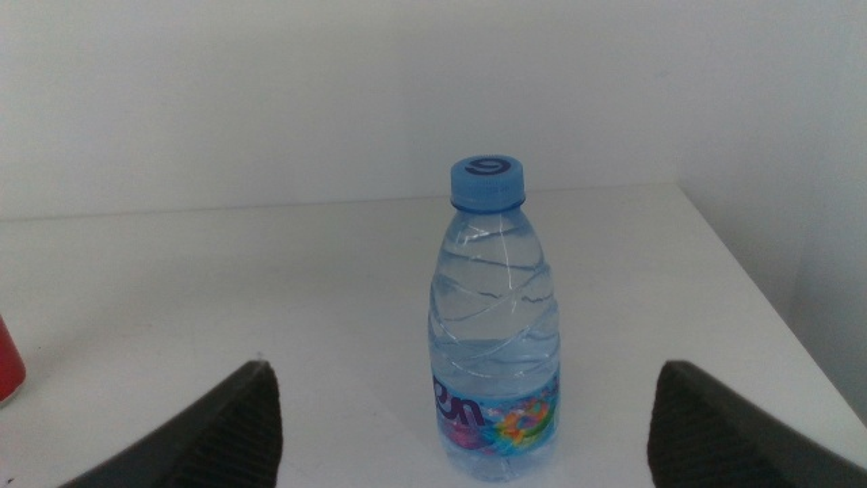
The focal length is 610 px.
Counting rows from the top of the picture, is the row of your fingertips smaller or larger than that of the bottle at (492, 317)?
larger
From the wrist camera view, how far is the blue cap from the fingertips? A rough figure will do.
approximately 6 inches
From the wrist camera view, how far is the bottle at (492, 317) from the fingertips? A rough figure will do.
approximately 6 inches
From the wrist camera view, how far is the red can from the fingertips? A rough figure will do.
approximately 16 inches
